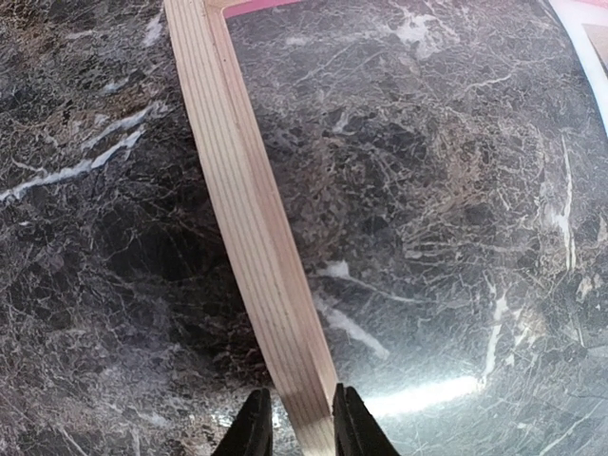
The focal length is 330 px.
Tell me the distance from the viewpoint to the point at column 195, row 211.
Approximately 116mm.
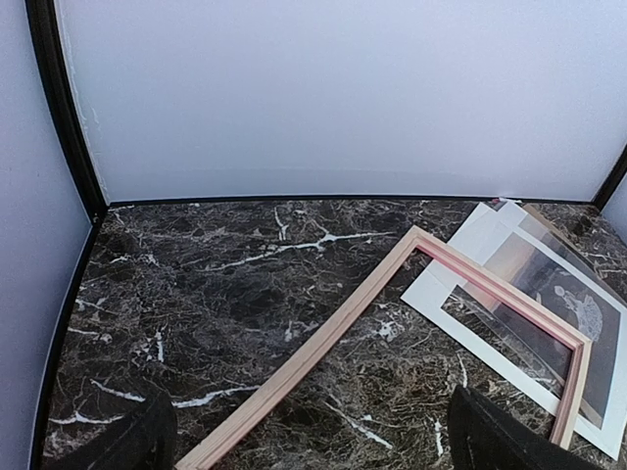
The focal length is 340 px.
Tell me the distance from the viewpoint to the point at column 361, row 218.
Approximately 521mm.
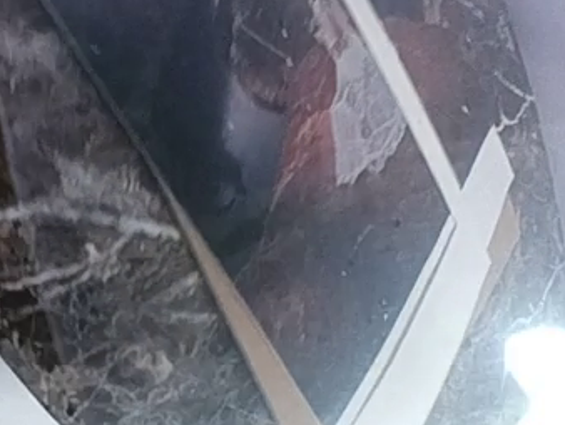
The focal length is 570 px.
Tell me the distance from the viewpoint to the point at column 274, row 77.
Approximately 251mm.
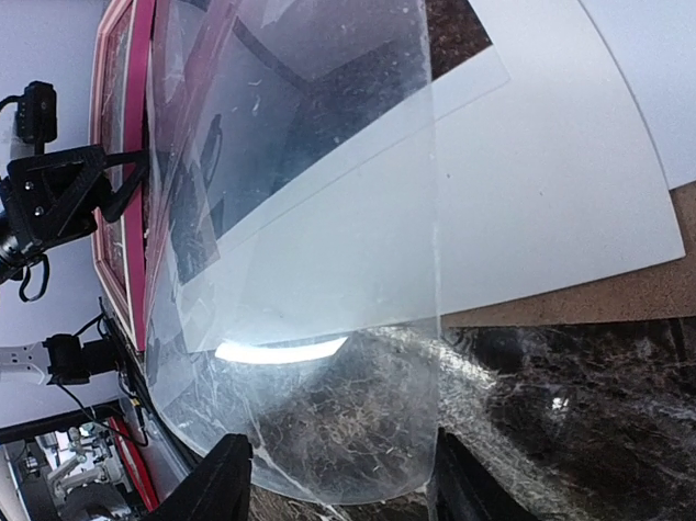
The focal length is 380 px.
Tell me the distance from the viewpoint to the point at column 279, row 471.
Approximately 198mm.
